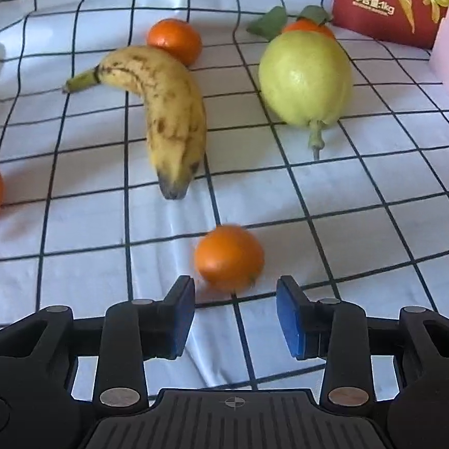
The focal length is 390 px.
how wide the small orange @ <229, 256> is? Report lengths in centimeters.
2.9 cm.
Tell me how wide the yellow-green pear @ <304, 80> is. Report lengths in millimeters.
62 mm.
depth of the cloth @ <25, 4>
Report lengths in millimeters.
287 mm.
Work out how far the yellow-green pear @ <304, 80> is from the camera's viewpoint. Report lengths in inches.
8.5 in.
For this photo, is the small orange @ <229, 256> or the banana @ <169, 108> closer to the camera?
The small orange.
